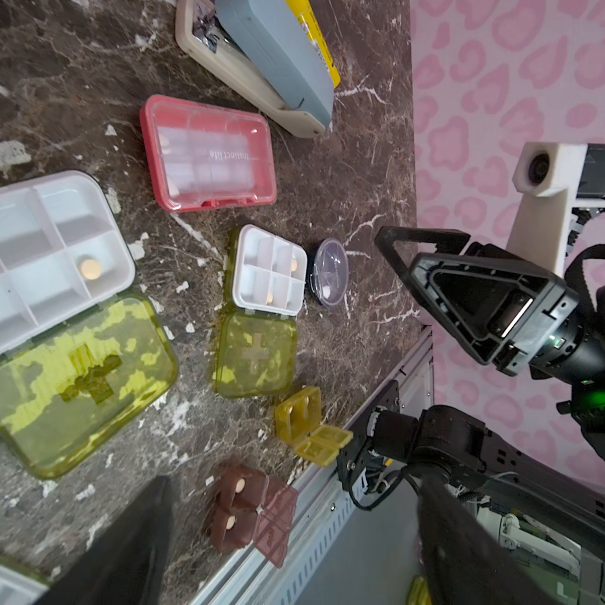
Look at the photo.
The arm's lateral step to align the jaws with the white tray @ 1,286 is 13.7 centimetres to the left.
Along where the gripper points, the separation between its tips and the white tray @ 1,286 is 8.2 centimetres.
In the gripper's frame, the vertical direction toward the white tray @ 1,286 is up.
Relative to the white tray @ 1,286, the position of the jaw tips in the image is lower.
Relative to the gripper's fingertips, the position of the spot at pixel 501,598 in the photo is lower.
